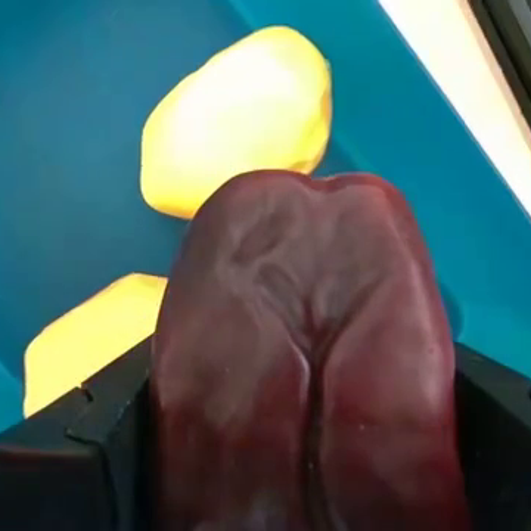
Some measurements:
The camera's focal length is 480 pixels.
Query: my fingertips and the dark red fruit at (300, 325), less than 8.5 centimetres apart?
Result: yes
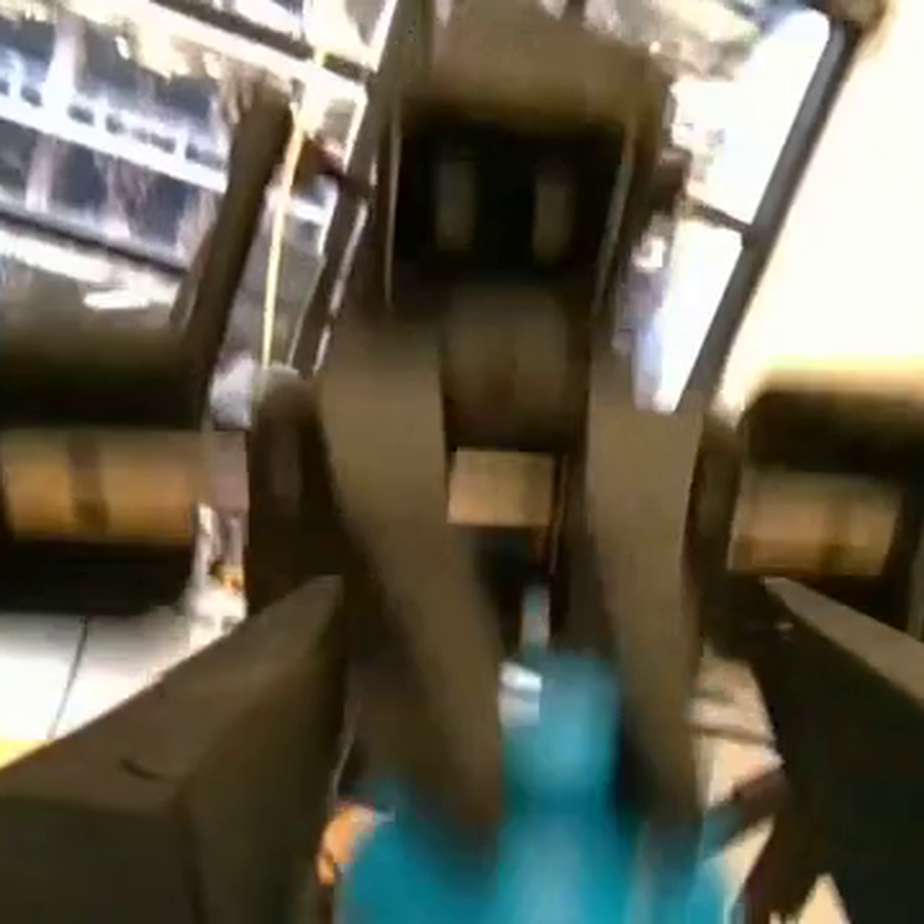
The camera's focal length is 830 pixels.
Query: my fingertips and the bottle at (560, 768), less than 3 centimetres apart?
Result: yes
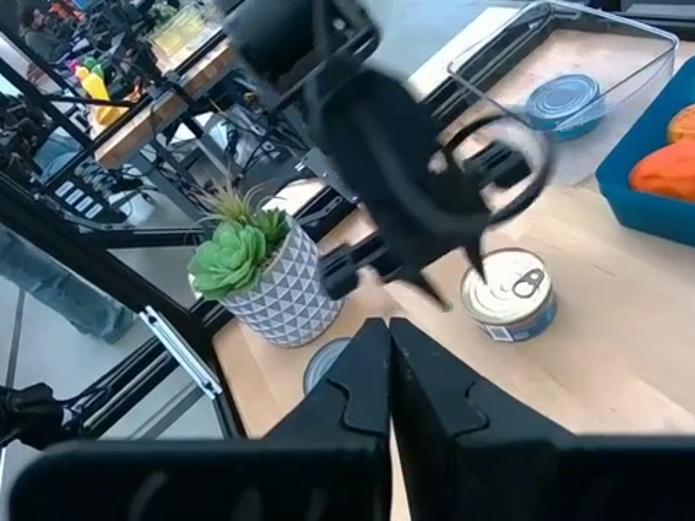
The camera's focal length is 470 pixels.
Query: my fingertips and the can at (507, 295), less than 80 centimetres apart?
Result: yes
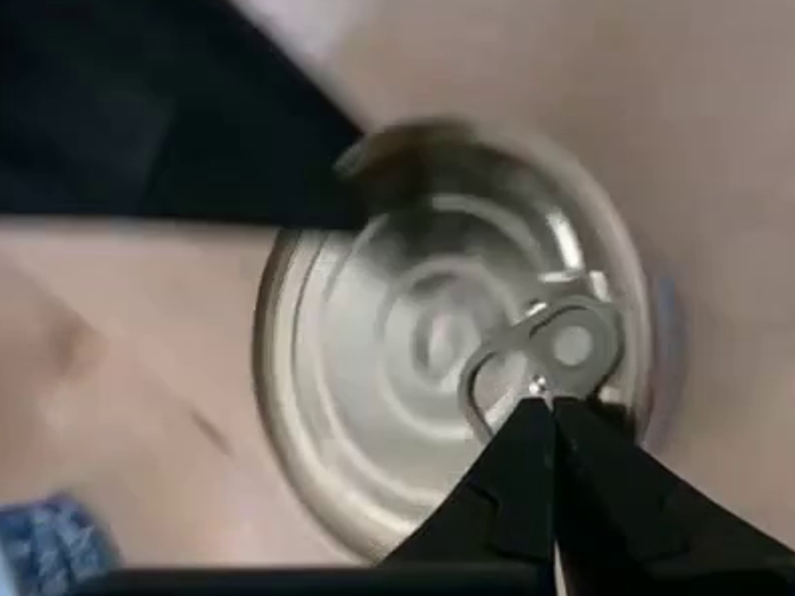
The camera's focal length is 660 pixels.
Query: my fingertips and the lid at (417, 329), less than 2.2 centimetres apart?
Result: no
